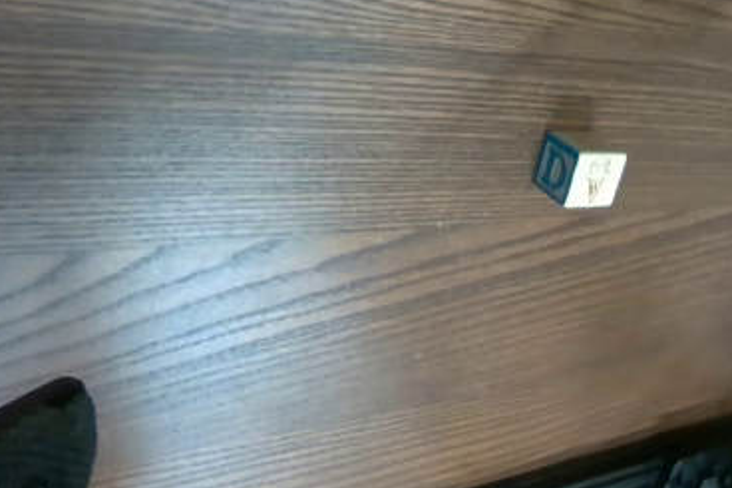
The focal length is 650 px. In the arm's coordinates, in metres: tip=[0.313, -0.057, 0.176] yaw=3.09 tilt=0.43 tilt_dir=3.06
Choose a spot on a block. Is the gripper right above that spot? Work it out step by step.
Block: at (575, 168)
Going straight down, the gripper lands at: (216, 72)
Error right in the picture: about 0.154 m
Error up in the picture: about -0.056 m
Picture right, in the arm's axes = (cos(yaw), sin(yaw)) = (cos(3.09), sin(3.09)) = (-0.999, 0.052)
Picture up, in the arm's axes = (-sin(yaw), cos(yaw)) = (-0.052, -0.999)
Move = error right * picture right + error up * picture up = 0.154 * (-0.999, 0.052) + (-0.056) * (-0.052, -0.999) = (-0.151, 0.064) m
New position = tip + move = (0.313, -0.057) + (-0.151, 0.064) = (0.162, 0.007) m
Length of the move = sqrt((-0.151)^2 + 0.064^2) = 0.164 m
Lined up (within 0.02 m)? 0.164 >= 0.02, so no
